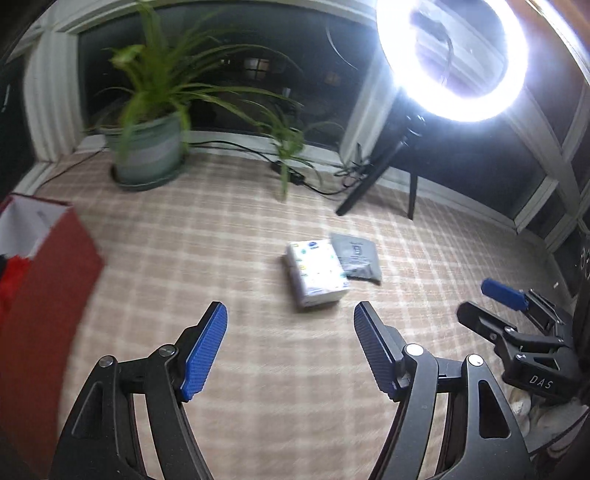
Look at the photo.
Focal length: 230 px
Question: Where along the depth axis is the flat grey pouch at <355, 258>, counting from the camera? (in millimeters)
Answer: 292 millimeters

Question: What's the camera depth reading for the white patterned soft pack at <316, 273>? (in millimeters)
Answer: 240 millimeters

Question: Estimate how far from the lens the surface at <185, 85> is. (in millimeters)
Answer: 250 millimeters

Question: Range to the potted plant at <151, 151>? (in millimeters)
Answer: 257 millimeters

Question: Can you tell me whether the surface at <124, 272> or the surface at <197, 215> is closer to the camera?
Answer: the surface at <124, 272>

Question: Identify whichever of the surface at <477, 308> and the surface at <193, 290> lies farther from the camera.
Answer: the surface at <193, 290>

